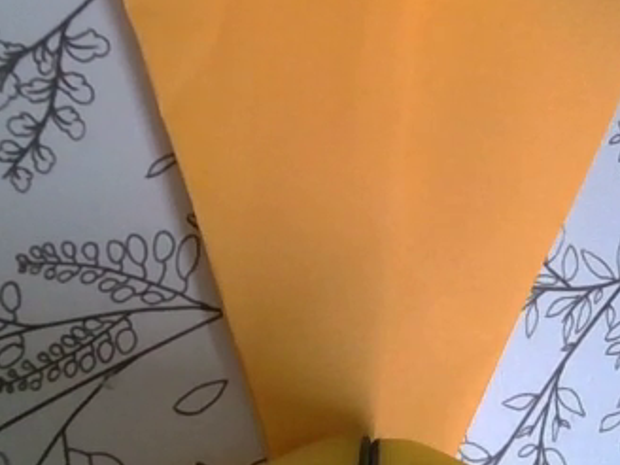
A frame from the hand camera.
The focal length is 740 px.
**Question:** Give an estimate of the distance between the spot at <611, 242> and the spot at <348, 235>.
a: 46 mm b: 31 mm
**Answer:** a: 46 mm

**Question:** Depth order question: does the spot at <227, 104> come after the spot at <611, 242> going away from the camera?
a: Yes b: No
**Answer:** b: No

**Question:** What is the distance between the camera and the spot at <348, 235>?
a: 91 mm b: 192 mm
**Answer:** a: 91 mm

